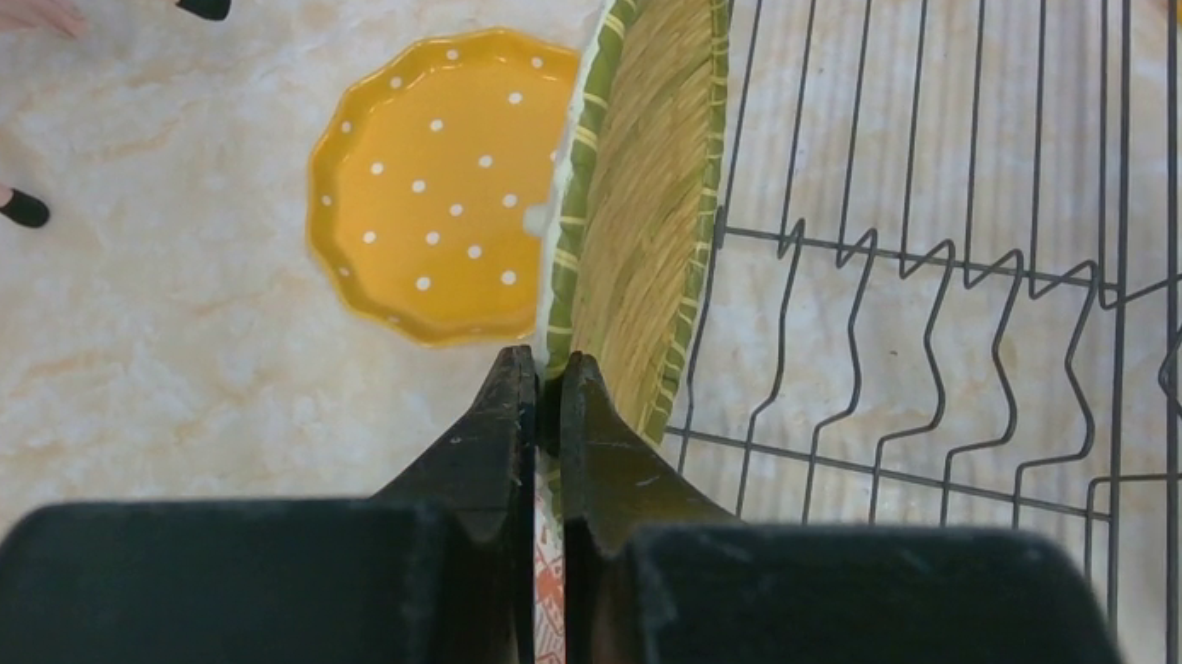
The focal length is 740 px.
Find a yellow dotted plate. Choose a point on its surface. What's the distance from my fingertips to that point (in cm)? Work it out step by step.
Where the fingertips would meet: pixel (548, 373), depth ≈ 14.9 cm
Yellow dotted plate: pixel (433, 154), depth ≈ 44.2 cm
Ahead = object depth - fingertip depth = 44.2 - 14.9 = 29.3 cm
Right of the fingertips ≈ -6.9 cm
Down from the fingertips ≈ -9.3 cm
Distance = sqrt(ahead^2 + right^2 + down^2) = sqrt(29.3^2 + (-6.9)^2 + (-9.3)^2) = 31.5 cm
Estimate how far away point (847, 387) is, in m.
0.379
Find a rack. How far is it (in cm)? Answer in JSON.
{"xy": [954, 298], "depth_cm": 38.5}
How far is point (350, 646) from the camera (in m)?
0.030
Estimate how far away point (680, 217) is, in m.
0.243
